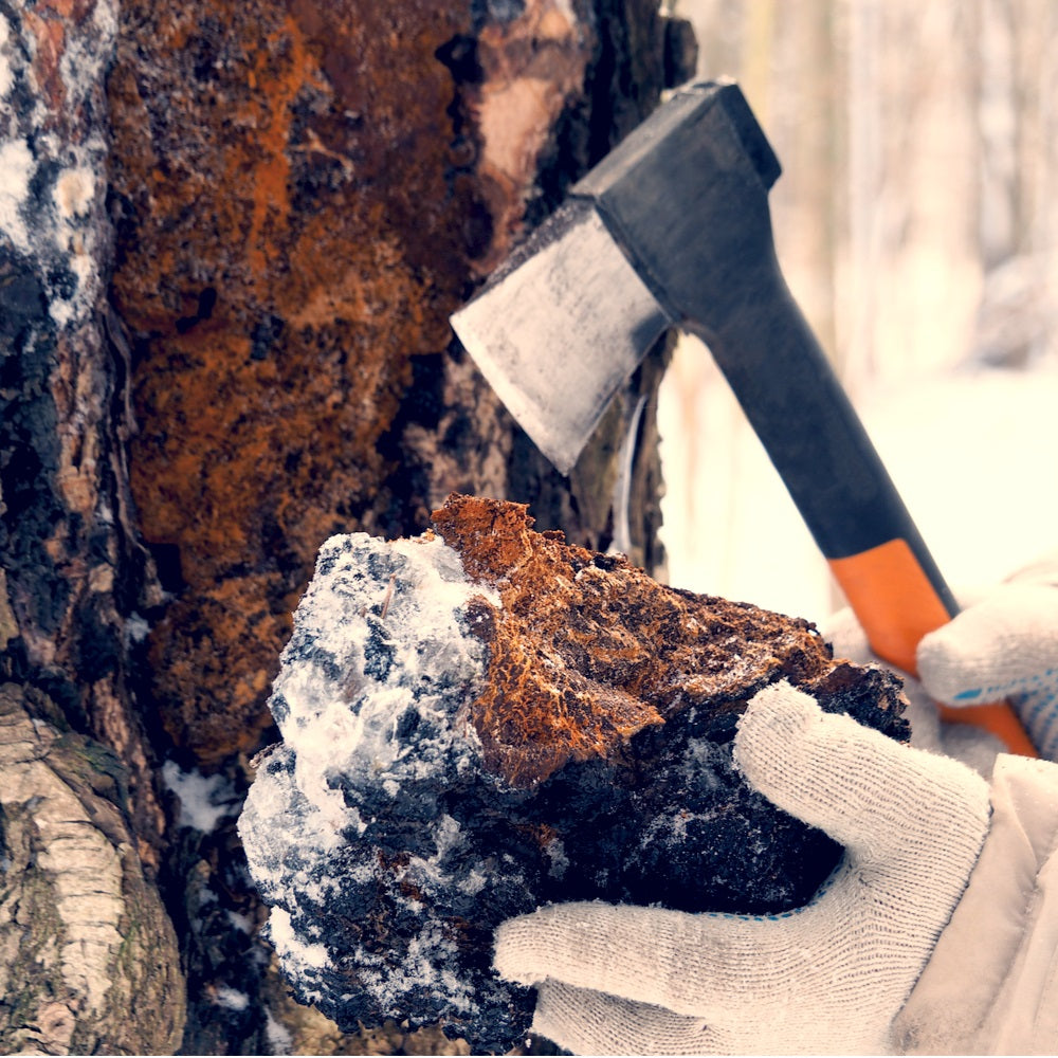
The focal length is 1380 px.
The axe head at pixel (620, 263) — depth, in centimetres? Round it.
around 41 cm
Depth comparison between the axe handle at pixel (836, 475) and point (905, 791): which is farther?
the axe handle at pixel (836, 475)
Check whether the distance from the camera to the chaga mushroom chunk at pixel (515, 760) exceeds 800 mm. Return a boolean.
false
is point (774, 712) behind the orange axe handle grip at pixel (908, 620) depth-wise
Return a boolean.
false
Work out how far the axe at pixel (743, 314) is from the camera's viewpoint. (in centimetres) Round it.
around 42 cm
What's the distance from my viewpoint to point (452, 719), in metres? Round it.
around 0.33 m
